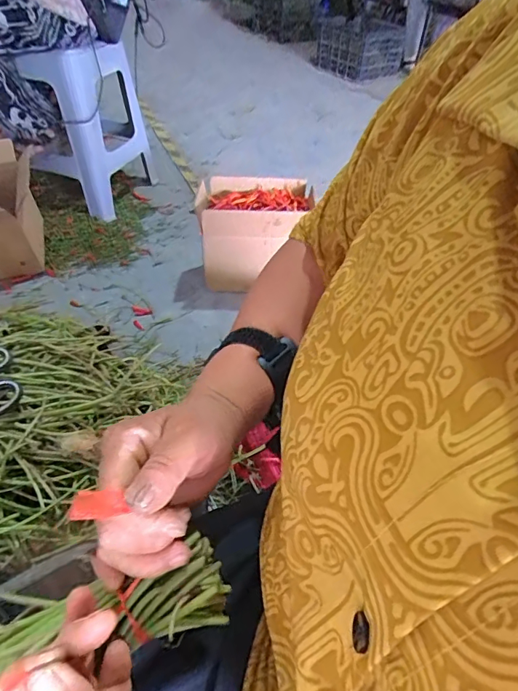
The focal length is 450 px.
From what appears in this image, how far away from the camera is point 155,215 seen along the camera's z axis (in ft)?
5.198

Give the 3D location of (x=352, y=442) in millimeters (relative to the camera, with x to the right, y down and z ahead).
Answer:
(35, 36, 169)

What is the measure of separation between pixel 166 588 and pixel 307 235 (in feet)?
0.902

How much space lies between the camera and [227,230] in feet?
3.708

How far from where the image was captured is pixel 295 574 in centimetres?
19.3

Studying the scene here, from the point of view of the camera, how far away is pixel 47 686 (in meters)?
0.186

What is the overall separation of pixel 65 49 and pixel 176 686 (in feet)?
5.288

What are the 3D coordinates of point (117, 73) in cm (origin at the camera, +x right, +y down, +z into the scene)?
(-47.5, -91.1, 152.0)

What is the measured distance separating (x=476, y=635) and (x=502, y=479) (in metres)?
0.041

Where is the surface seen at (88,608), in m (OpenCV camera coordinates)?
(-0.085, 0.131, 0.225)

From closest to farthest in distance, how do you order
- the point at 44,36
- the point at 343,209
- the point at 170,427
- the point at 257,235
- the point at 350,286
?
1. the point at 350,286
2. the point at 170,427
3. the point at 343,209
4. the point at 257,235
5. the point at 44,36

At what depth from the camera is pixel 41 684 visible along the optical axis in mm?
186

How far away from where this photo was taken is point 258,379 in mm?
320

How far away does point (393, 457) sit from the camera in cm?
15.4

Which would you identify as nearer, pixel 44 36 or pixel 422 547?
pixel 422 547

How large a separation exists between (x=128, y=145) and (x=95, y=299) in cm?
67.5

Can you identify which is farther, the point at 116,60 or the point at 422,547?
the point at 116,60

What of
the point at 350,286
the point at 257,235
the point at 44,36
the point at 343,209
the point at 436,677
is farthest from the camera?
the point at 44,36

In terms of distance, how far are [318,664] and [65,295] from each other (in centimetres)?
121.8

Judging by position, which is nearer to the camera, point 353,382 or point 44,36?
point 353,382

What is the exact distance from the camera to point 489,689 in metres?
0.114

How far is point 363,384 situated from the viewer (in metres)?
0.175

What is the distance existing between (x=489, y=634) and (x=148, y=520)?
15.7cm
